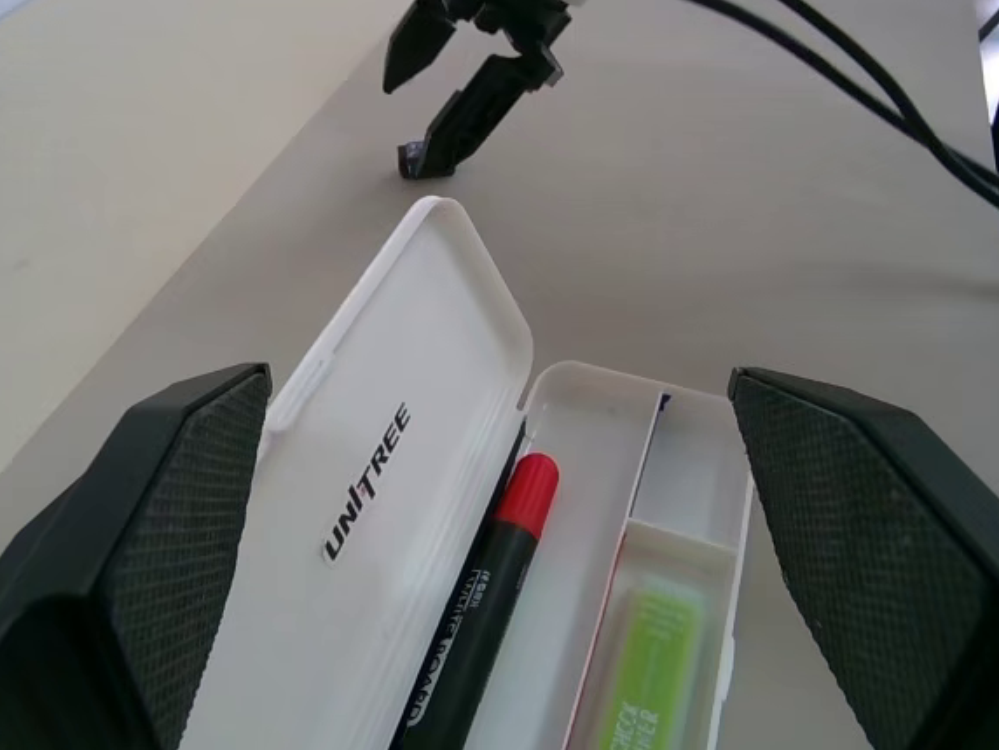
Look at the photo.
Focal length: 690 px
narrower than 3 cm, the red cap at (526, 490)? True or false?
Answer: True.
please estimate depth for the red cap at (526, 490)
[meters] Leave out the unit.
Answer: 0.246
